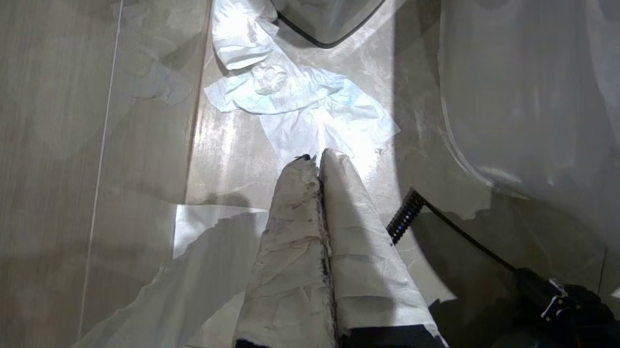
If I'm looking through this camera, how far away is the point at <507, 64>, in m? Number only.
0.461
Is the point at <19, 298> at a shallower depth than the point at <145, 205>? True or false?
True
From where this photo was taken, how far away is the point at <39, 331>, in m? Number only.
0.259
Depth-wise, how much farther is the point at <416, 265> than the point at <555, 43>, in m? Number only.
0.243
How far back from the lens is the point at <126, 282>, in m? Number only.
0.392
Judging from the image, how far is the point at <145, 205> from the point at <39, 331>, in m? Number only.
0.177
